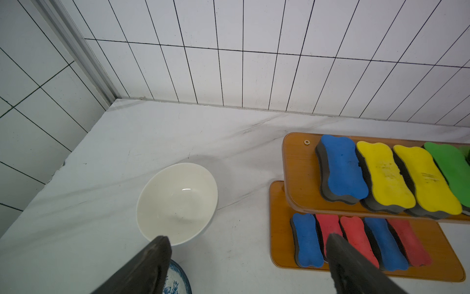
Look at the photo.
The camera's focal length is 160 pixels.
How far laterally do the gripper fingers have to travel to be aligned with the blue-patterned dish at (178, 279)?
1) right 87 mm
2) left 87 mm
Answer: 2) left 87 mm
How far do you have to raise or lower the gripper, in its own frame, to point straight at the blue-patterned dish?
1) down 159 mm
2) up 159 mm
Answer: 1) down 159 mm
Distance of the blue eraser from the gripper fingertips?
1) 69 mm
2) 125 mm
3) 419 mm
4) 229 mm
Answer: 2) 125 mm
Left or right of the gripper: the white bowl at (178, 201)?
1) right
2) left
Answer: 2) left
How far ahead along the tool axis is the white bowl from the TCP?
1) 78 mm
2) 162 mm
Answer: 2) 162 mm
